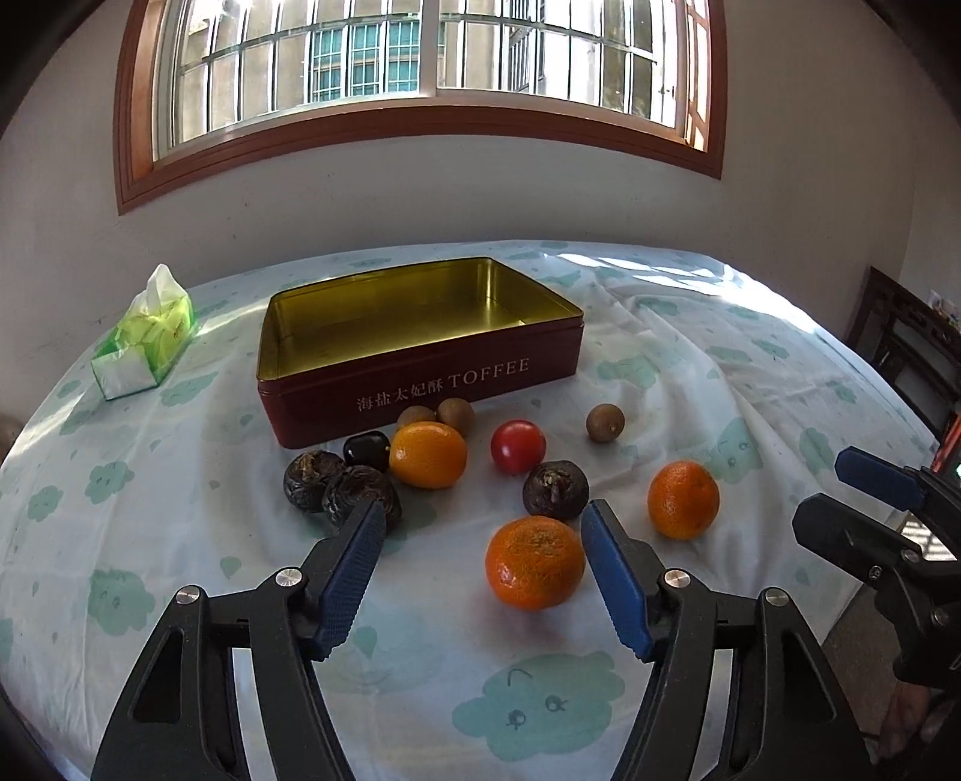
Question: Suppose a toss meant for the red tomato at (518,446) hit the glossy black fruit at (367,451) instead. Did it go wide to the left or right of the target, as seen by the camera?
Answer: left

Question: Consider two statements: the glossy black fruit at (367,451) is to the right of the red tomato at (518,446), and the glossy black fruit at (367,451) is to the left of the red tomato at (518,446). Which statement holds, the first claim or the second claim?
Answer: the second claim

